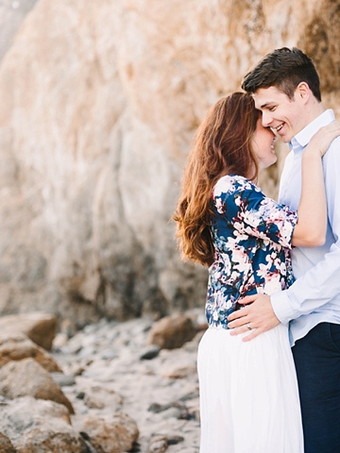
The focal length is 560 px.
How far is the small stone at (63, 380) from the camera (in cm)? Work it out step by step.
Edges: (51, 377), (75, 381)
Real size ≈ 27.0 cm
Size in the image = sqrt((75 - 51)^2 + (381 - 377)^2) = 24 px
Depth = focal length * real size / size in the image = 560 * 27.0 / 24 = 630.0 cm
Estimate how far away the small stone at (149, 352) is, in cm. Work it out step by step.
Edges: (140, 360), (159, 347)
Real size ≈ 31.4 cm
Size in the image = sqrt((159 - 140)^2 + (360 - 347)^2) = 23 px
Depth = focal length * real size / size in the image = 560 * 31.4 / 23 = 764.5 cm
